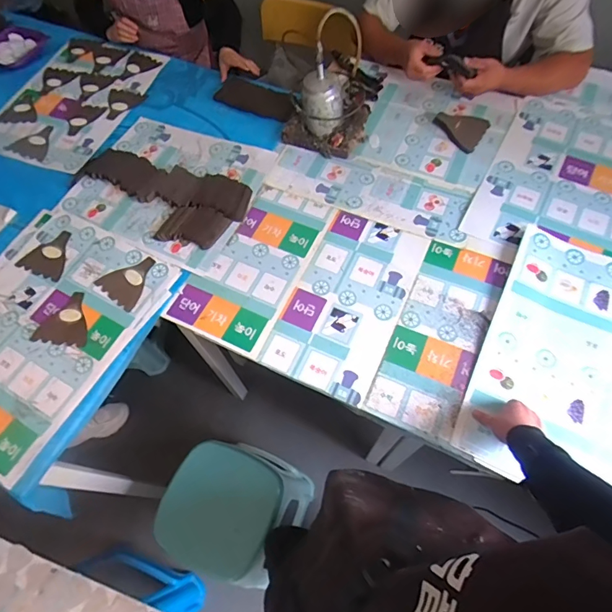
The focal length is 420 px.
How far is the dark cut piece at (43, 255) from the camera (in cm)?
99.1
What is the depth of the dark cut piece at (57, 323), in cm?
91.0
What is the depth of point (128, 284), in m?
0.94
